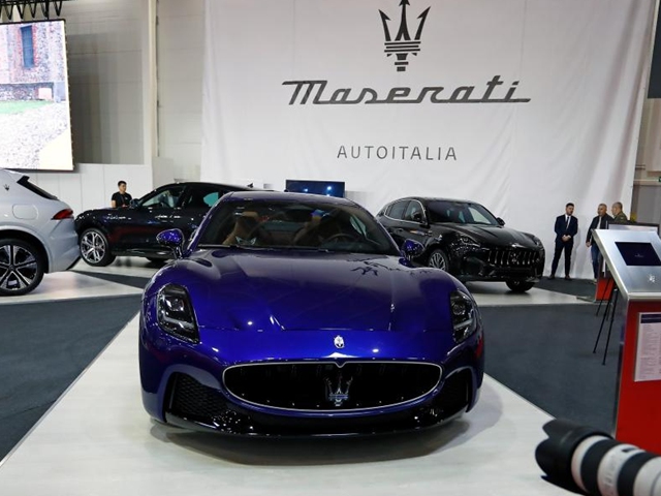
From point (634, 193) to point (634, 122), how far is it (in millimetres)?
1786

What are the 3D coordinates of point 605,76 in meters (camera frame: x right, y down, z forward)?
(4.95, -3.07, 9.10)

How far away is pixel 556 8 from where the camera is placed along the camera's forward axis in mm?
9124

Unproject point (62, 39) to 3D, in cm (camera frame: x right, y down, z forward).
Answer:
(-559, -434, 1060)

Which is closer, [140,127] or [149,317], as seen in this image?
[149,317]

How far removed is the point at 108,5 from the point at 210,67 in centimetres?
321

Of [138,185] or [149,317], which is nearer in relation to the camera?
[149,317]

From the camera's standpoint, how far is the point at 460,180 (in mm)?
9880

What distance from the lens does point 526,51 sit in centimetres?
936

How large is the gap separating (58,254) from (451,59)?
770 centimetres

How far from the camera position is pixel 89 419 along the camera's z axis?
2.60m

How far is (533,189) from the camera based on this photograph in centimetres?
958

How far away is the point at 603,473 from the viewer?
0.83m

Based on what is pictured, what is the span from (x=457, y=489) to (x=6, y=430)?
2169 millimetres

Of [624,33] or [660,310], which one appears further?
[624,33]

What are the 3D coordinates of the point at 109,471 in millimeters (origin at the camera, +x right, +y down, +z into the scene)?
(-925, 939, 2131)

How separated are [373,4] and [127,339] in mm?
8451

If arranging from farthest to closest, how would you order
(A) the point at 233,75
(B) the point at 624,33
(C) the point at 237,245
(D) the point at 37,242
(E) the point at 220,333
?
(A) the point at 233,75 → (B) the point at 624,33 → (D) the point at 37,242 → (C) the point at 237,245 → (E) the point at 220,333

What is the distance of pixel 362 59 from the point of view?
1013cm

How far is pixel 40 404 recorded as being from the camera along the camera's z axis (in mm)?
2817

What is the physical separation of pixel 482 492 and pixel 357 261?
1261mm

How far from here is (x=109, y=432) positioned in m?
2.47

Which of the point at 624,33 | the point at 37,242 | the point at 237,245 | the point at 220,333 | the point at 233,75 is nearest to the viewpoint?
the point at 220,333
